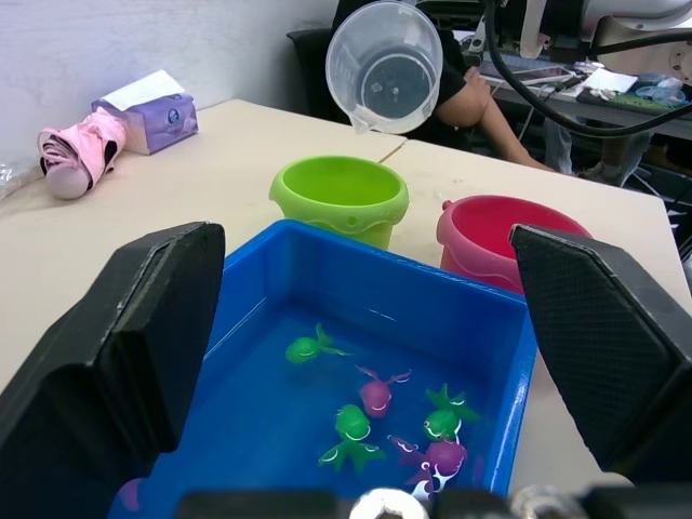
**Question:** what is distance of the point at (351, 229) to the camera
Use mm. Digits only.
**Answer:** 310

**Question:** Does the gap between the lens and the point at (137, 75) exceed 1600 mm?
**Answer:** no

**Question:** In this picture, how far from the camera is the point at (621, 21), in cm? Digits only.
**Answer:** 28.1

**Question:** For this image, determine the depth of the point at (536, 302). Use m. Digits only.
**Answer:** 0.088

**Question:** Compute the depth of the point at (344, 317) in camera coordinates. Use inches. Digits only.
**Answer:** 12.5

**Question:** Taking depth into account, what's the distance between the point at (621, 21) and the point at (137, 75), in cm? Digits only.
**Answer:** 66.3

